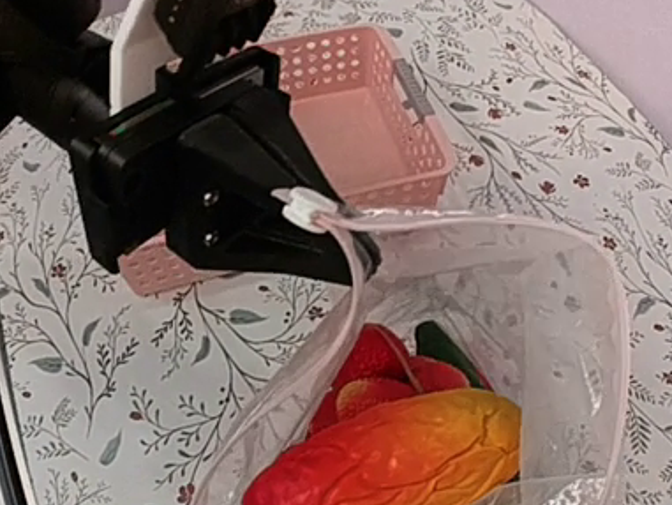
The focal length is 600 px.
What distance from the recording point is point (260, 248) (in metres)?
0.23

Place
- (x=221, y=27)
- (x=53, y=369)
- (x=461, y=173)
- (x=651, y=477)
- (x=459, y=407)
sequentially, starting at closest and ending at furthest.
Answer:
(x=221, y=27)
(x=459, y=407)
(x=651, y=477)
(x=53, y=369)
(x=461, y=173)

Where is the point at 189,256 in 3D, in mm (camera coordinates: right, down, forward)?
(-59, 1, 237)

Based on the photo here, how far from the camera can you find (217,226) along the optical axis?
0.757 feet

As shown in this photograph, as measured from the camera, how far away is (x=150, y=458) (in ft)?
1.38

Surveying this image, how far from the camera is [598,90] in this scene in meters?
0.64

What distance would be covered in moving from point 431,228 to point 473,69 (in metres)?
0.52

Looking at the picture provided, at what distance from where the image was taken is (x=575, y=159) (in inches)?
22.75

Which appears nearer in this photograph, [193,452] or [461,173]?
[193,452]

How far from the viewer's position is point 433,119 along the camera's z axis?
49.2 cm

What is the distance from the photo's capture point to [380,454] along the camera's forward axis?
0.617 feet

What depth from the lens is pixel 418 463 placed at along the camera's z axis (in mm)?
190

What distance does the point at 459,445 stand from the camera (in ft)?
0.64

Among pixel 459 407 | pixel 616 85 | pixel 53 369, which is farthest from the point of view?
pixel 616 85

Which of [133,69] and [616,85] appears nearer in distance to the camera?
[133,69]

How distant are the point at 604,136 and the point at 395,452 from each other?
0.53 meters

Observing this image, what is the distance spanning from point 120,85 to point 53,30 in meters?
0.06

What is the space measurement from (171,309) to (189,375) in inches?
2.46

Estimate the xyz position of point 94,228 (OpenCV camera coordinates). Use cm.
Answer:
(-9.2, -1.0, 21.7)

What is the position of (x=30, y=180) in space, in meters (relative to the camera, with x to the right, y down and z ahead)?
(-0.321, -0.081, 0.577)

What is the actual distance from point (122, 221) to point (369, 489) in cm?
13.0

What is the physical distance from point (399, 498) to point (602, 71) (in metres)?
0.64

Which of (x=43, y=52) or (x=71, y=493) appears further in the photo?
(x=71, y=493)
